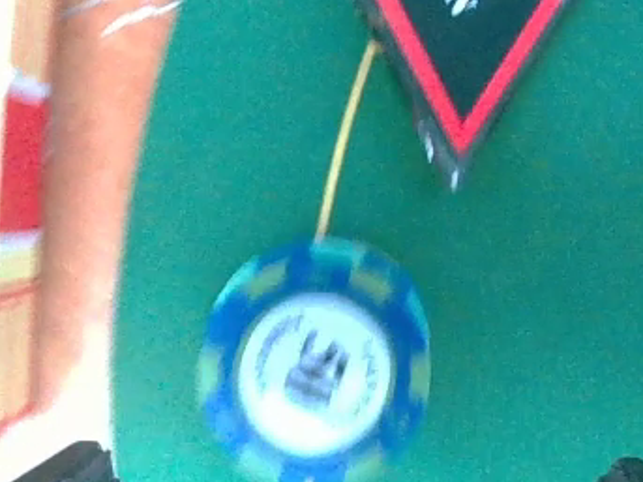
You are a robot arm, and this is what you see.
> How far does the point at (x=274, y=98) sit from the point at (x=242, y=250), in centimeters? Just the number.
2.8
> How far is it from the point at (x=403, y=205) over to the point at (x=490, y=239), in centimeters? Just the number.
1.7
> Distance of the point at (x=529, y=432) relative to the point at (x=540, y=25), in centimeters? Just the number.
7.4
